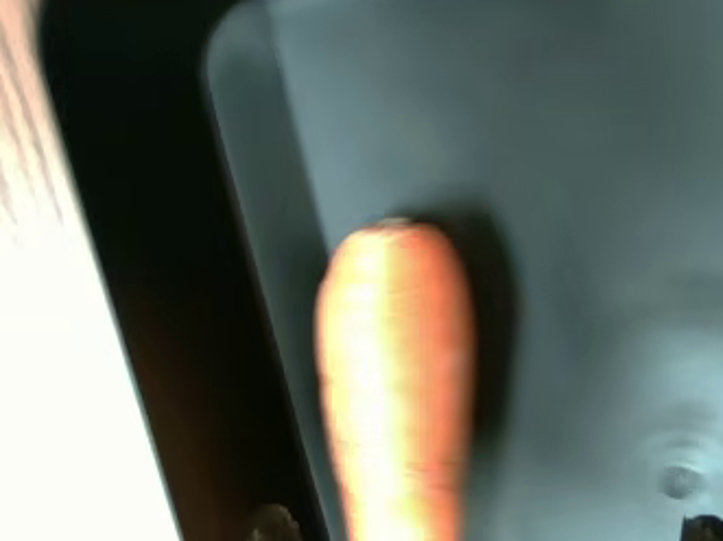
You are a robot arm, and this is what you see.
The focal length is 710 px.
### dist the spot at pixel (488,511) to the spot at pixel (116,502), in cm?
9.2 cm

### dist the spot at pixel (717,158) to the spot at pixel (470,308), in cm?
6.1 cm

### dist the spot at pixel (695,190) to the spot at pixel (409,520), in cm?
9.1 cm

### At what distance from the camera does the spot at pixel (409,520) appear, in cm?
14.3 cm

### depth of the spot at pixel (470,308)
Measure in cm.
15.1 cm

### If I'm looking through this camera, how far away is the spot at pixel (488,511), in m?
0.158 m

